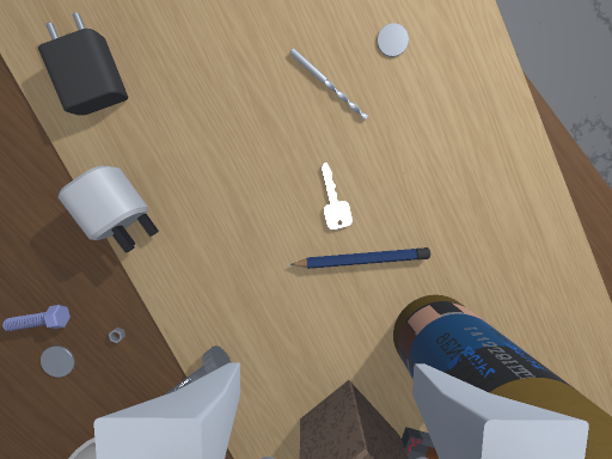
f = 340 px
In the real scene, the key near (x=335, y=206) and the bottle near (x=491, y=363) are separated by 138 mm, point to point.
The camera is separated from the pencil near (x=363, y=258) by 251 mm.
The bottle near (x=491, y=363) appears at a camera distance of 165 mm.
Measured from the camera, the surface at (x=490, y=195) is 254 mm away.
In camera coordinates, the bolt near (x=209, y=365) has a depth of 245 mm.
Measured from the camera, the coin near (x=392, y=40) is 237 mm away.
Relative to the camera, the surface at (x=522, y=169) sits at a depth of 252 mm.
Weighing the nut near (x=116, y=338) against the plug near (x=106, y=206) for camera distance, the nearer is the plug.
